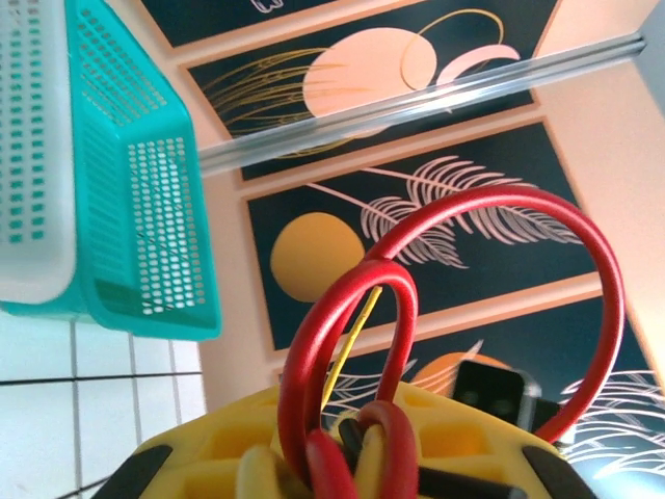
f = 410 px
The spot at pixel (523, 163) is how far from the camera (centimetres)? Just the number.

78.1

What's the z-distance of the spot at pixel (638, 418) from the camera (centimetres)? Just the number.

64.5

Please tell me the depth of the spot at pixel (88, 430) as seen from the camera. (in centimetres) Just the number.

40.3

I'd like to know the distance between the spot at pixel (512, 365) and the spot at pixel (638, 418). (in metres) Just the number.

0.199

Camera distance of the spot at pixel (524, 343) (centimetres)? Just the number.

69.9

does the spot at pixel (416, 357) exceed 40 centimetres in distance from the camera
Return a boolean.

true

